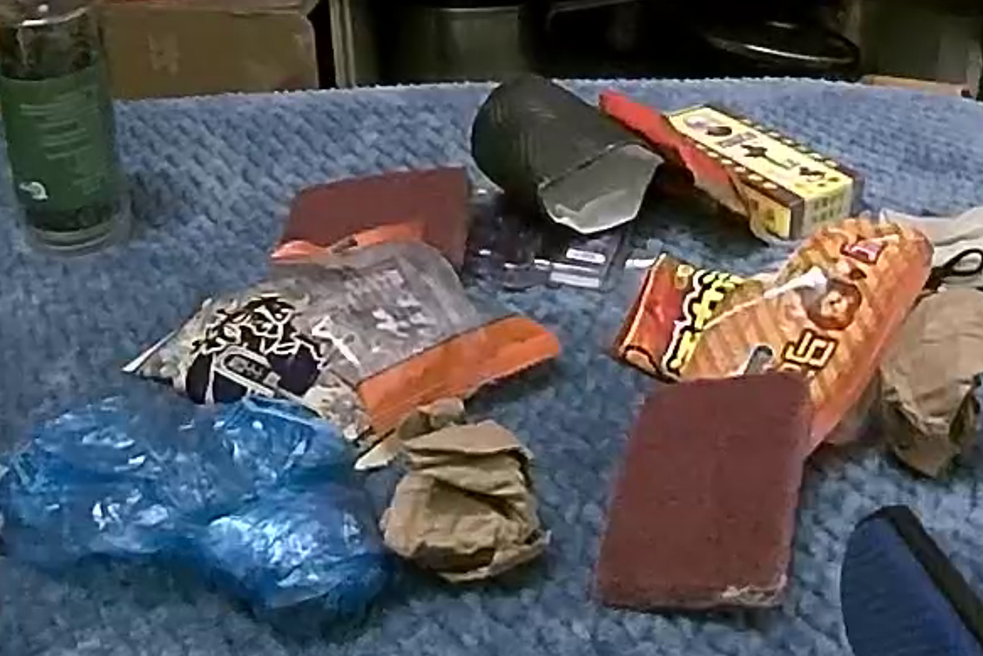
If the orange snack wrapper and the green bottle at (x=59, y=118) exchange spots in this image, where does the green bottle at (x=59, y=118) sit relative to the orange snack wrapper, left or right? Right.
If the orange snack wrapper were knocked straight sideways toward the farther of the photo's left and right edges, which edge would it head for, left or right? Left.
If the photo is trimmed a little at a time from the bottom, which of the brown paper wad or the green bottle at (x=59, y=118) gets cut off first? The brown paper wad.
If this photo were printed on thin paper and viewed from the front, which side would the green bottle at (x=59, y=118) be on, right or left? Left.
